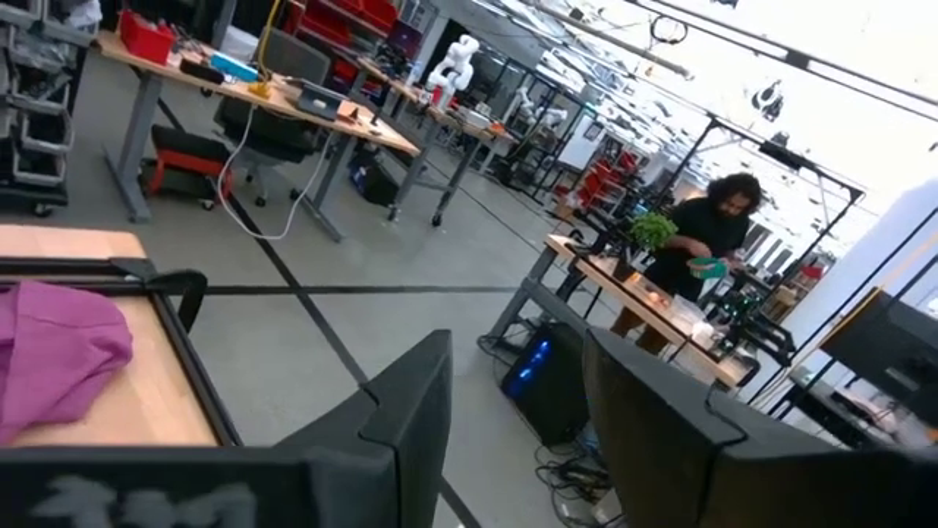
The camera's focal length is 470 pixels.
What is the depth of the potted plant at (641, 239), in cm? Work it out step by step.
Physical size: about 38.3 cm
Opposite edges: (615, 266), (664, 217)
Apparent size = sqrt((664 - 615)^2 + (266 - 217)^2) = 69 px
Distance = focal length * physical size / apparent size = 470 * 38.3 / 69 = 260.9 cm
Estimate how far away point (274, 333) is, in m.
2.135
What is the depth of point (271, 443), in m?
1.648
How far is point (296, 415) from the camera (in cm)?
180.4
